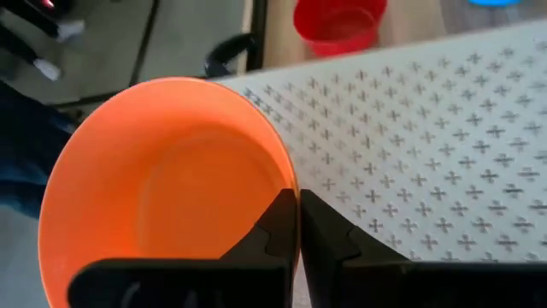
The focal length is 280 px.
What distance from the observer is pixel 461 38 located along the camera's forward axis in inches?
7.05

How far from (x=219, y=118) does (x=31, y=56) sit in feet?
8.801

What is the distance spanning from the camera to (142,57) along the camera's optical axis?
1831mm

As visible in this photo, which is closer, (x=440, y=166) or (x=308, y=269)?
(x=308, y=269)

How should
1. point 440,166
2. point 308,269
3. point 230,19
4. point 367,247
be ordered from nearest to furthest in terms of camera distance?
point 367,247 → point 308,269 → point 440,166 → point 230,19

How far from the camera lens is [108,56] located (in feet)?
6.461

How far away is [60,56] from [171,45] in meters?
1.146

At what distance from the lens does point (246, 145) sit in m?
0.141

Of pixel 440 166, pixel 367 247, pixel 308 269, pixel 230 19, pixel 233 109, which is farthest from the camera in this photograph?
pixel 230 19

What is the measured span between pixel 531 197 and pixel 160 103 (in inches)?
7.33

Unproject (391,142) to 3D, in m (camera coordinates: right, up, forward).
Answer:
(0.071, 0.009, 0.169)

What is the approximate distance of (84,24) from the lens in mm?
2230

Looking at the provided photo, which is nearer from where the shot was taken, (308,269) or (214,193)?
(308,269)

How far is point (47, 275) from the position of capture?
0.397ft

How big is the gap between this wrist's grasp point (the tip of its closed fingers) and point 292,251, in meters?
0.045

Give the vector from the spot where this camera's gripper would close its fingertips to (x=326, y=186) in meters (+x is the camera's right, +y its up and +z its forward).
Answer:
(0.022, 0.000, 0.063)

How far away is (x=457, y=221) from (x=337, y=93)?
107 millimetres

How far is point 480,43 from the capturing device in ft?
0.570

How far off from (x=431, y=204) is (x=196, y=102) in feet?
0.437

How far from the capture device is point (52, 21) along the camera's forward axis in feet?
7.072

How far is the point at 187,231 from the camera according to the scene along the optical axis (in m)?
0.148

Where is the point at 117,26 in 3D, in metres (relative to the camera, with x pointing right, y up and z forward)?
(-1.202, 0.983, 2.080)

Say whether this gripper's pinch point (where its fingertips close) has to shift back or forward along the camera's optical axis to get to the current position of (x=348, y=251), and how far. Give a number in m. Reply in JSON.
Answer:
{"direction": "back", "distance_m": 0.047}

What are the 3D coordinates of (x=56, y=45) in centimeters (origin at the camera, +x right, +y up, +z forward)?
(-182.4, 92.2, 227.9)

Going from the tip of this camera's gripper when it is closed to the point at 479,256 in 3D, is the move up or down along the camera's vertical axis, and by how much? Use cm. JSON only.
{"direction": "down", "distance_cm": 3.0}

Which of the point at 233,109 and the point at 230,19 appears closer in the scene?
the point at 233,109

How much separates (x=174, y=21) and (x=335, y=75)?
6.586 ft
